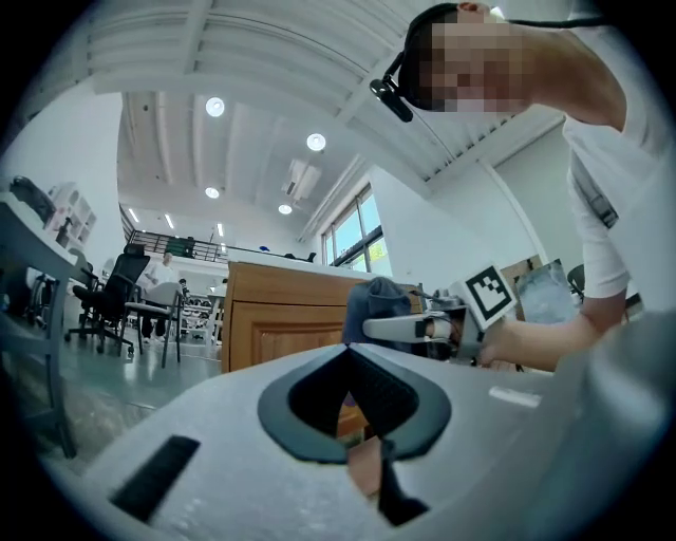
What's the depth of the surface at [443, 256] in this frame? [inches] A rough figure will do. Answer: about 92 inches
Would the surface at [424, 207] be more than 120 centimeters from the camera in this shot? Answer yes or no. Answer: yes
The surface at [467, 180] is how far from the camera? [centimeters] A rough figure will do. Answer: about 201 centimeters
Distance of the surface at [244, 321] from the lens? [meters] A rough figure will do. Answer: about 0.24 meters
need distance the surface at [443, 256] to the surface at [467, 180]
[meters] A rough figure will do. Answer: about 1.35 meters
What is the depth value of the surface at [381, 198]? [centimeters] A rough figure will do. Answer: about 377 centimeters
